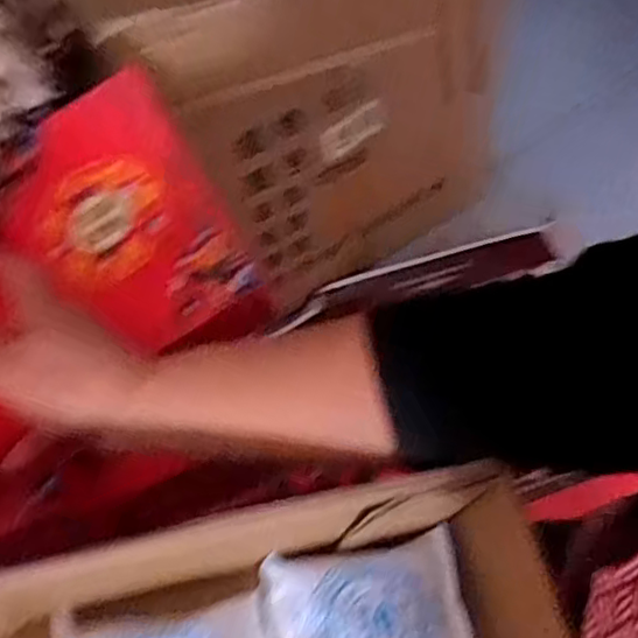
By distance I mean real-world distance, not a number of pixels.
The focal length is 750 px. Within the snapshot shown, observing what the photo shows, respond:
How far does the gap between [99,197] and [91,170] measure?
0.069 ft

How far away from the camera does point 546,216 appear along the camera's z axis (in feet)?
3.569

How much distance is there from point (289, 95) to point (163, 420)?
509mm

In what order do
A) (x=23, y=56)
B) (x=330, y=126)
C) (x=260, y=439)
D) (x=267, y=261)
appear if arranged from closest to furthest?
(x=260, y=439) → (x=23, y=56) → (x=330, y=126) → (x=267, y=261)

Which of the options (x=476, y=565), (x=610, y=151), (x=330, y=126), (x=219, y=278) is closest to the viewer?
(x=476, y=565)

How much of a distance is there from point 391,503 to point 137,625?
130 mm

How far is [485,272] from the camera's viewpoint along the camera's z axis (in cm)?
103.8

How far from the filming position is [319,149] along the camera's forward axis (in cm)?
81.9

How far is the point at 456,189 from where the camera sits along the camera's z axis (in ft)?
3.332

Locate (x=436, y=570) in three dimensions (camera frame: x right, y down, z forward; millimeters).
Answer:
(62, 133, 379)

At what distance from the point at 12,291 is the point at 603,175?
0.941 meters

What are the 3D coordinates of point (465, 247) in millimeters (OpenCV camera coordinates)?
(205, -96, 1045)

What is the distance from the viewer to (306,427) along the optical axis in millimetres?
350

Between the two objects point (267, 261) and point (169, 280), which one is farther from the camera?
point (267, 261)

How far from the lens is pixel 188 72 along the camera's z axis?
61.8cm

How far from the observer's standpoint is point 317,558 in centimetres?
36.7

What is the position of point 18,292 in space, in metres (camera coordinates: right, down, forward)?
(-0.155, -0.012, 0.410)

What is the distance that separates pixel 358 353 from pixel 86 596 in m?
0.166

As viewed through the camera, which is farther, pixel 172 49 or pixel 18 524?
pixel 172 49

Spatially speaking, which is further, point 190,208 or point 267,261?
point 267,261

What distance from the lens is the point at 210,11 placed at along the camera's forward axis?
0.593 meters

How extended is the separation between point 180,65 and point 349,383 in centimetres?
35.8

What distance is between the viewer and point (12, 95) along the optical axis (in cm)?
53.9
